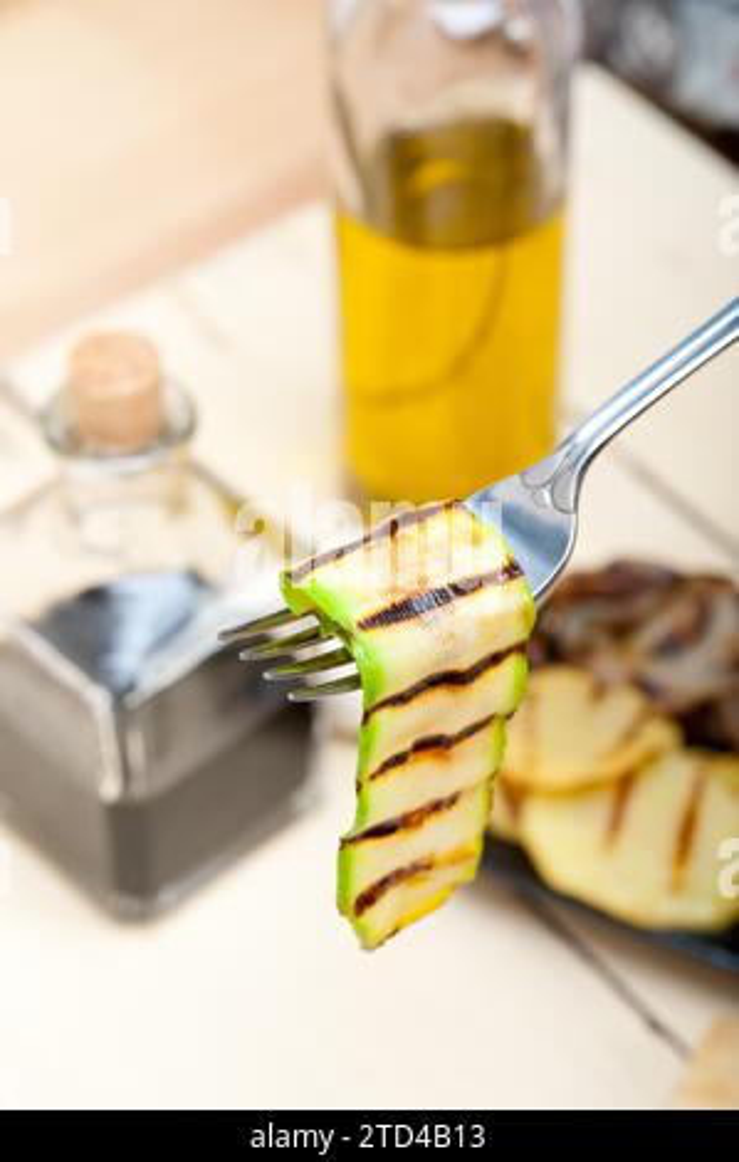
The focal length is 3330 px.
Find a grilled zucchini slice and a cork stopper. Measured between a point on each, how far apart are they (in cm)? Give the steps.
Grilled zucchini slice: pixel (421, 700), depth ≈ 65.1 cm
Cork stopper: pixel (114, 391), depth ≈ 82.7 cm
Gap in the image plane ≈ 10.2 cm
Depth gap = 82.7 − 65.1 = 17.6 cm
Distance = √(gap in the image plane² + depth gap²) = √(10.2² + 17.6²) = 20.3 cm
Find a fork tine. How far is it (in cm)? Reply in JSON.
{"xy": [310, 666], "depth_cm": 67.7}
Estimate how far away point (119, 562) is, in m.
0.865
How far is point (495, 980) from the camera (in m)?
0.879
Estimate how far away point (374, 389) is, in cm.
99.2
